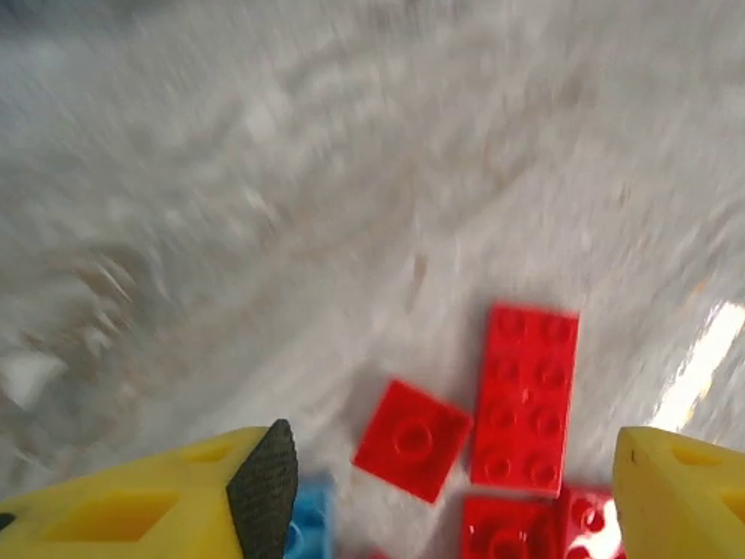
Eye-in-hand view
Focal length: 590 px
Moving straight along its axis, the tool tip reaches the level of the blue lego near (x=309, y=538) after 0.063 meters.
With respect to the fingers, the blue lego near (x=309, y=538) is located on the left.
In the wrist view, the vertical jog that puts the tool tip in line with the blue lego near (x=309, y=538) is 0.102 meters down.
